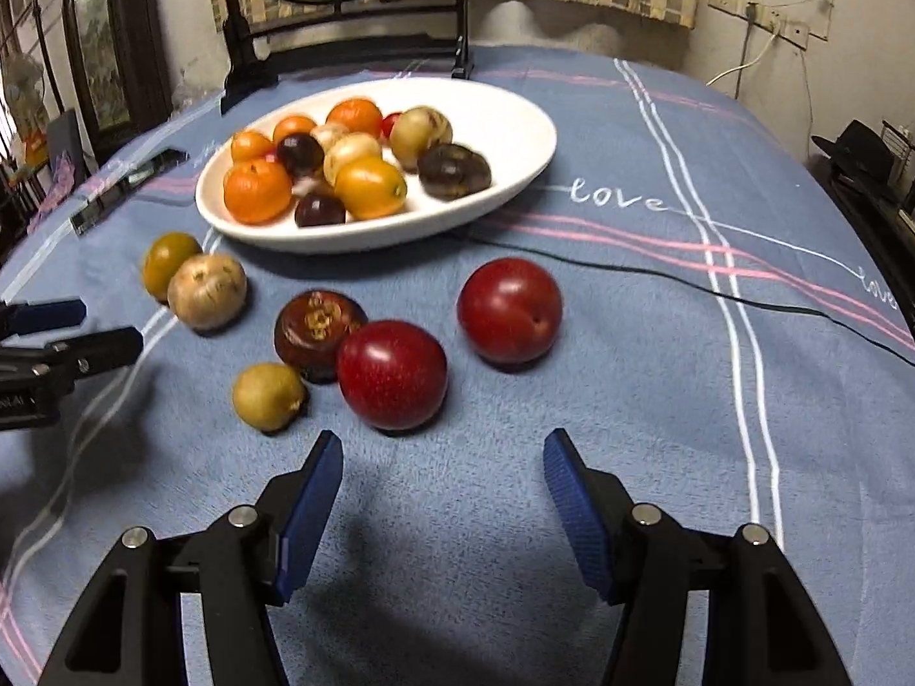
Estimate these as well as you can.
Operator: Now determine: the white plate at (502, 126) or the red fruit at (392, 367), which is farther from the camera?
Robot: Farther: the white plate
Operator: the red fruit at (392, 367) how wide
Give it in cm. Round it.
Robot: 4 cm
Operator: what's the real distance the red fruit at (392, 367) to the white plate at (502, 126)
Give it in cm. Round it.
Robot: 23 cm or so.
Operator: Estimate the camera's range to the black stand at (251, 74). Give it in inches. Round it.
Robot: Its depth is about 18 in.
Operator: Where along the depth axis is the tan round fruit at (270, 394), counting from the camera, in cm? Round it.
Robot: The depth is 13 cm.
